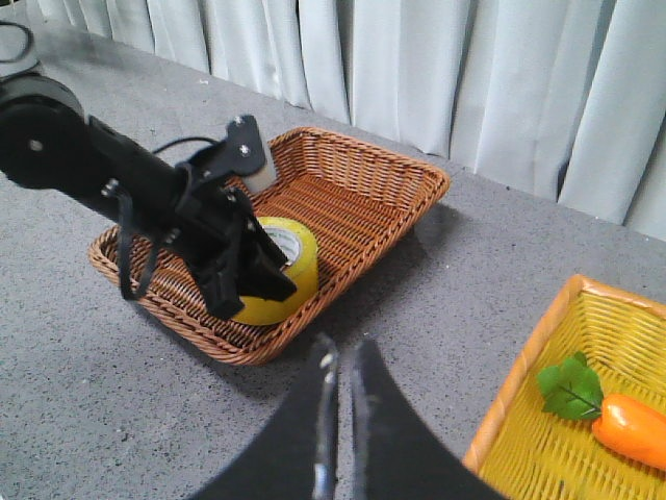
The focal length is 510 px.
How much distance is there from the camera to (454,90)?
67.5cm

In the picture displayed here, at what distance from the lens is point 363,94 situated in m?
0.769

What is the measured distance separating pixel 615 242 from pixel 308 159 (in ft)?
1.267

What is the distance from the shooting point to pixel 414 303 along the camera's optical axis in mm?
521

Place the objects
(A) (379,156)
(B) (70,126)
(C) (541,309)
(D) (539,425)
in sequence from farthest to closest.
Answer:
(A) (379,156)
(C) (541,309)
(D) (539,425)
(B) (70,126)

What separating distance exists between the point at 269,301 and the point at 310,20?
0.477 meters

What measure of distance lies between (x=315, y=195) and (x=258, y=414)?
0.305 metres

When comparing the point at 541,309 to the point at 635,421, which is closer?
the point at 635,421

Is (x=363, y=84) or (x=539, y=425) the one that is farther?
(x=363, y=84)

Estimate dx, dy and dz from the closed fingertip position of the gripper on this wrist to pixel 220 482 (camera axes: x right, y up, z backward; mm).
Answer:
(-16, 1, 52)

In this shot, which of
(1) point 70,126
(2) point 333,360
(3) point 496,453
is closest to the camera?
(2) point 333,360

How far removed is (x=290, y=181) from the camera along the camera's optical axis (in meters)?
0.679

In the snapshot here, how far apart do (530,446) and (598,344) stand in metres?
0.124

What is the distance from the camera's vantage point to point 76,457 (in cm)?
40.7

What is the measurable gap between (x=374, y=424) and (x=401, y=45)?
659mm

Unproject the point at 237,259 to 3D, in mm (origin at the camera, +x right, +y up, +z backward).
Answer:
(-74, -15, -377)

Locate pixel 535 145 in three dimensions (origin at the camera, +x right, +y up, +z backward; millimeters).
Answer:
(236, 111, -609)

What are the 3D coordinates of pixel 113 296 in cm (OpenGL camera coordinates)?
(-23.7, -6.1, -54.5)

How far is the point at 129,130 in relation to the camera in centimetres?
83.8

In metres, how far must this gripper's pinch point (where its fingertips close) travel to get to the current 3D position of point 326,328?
0.386

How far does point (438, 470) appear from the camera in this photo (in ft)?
0.220

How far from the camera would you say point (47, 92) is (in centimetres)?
30.0

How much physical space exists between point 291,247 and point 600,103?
35.9 centimetres

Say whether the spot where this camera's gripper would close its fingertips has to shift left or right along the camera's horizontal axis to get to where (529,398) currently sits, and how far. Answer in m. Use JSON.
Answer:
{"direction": "right", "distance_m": 0.140}

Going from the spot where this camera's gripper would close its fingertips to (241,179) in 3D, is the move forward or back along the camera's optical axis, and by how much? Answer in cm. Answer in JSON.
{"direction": "forward", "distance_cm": 24.6}

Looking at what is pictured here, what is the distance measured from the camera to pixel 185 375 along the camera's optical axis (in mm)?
463

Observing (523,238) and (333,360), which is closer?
(333,360)
